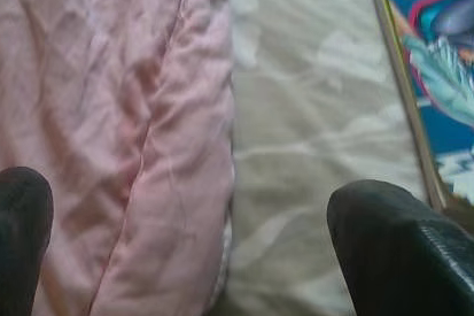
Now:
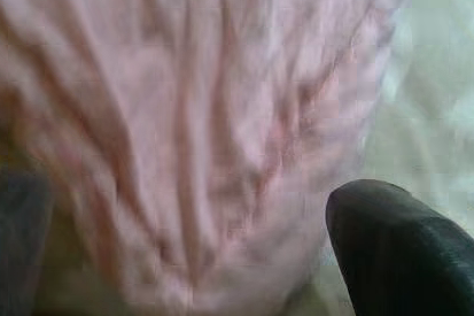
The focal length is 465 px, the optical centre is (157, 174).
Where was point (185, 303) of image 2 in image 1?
out of view
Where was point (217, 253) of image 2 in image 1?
[92, 296]
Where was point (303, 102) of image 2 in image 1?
[146, 85]
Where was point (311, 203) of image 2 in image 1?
[189, 196]
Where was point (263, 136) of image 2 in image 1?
[110, 135]
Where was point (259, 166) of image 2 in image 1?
[114, 170]
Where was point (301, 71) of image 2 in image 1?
[134, 53]
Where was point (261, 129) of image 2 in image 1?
[105, 128]
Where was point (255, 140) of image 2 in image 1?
[101, 143]
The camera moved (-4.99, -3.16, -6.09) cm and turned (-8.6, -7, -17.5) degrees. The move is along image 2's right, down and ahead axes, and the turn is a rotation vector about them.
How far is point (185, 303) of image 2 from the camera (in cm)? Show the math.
Match in image 1: out of view, so can't triangulate
Depth by eye ~ 28.0 cm
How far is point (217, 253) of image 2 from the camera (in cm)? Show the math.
Match in image 1: (92, 296)
Lens distortion: small
Without the rotation = (92, 296) rotated by (8.6, 7, 17.5) degrees = (127, 208)
Parallax in x = 127 - 217 = -90 px
Pixels from centre = 127 - 157 = -30 px
Depth = (focal length * move right - pixels from centre * move ahead) / parallax = (465 * (-4.99) - (-30) * (-6.09)) / (-90) = (-2320.35 - 182.7) / (-90) = -2503.05 / (-90) = 27.8 cm
